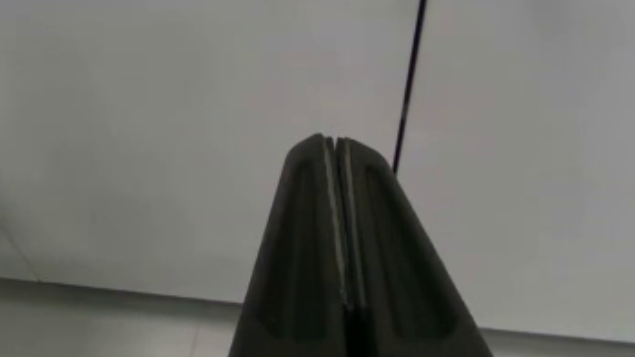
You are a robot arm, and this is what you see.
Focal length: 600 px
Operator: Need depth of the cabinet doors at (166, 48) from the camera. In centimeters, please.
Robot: 38.2 cm.
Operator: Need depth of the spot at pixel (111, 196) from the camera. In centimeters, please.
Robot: 51.2 cm.
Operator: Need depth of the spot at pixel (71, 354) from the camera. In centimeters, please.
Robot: 67.9 cm.
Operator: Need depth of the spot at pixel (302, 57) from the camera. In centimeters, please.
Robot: 38.1 cm.
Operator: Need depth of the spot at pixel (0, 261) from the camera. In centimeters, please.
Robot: 61.7 cm.
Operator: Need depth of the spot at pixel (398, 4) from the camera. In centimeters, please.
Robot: 34.8 cm.
